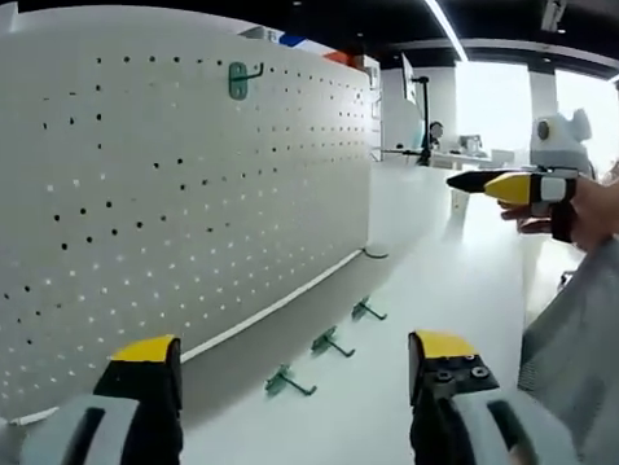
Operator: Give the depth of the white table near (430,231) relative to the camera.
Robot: 2.2 ft
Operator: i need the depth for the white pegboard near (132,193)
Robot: 0.7 ft
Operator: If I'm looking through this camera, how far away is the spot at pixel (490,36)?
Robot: 10.1 ft
